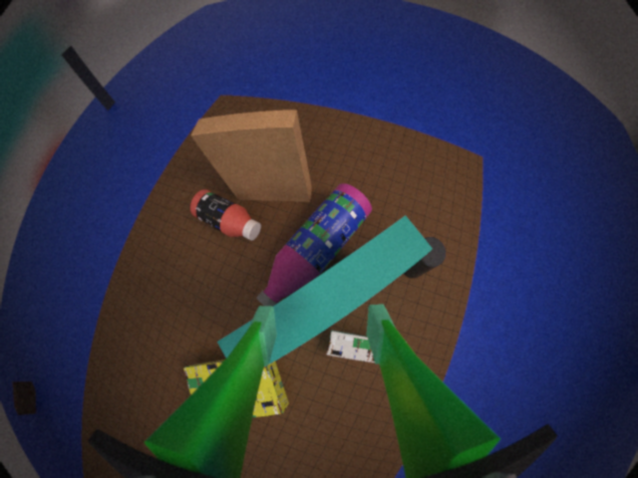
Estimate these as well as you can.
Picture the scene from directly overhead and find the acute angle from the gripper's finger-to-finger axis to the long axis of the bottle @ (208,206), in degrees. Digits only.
28
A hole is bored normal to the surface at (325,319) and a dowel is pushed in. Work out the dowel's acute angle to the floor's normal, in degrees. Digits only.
0
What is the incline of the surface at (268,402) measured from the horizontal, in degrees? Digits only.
0
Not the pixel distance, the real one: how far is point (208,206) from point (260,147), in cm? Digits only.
14.9
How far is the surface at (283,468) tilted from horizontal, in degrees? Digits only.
0
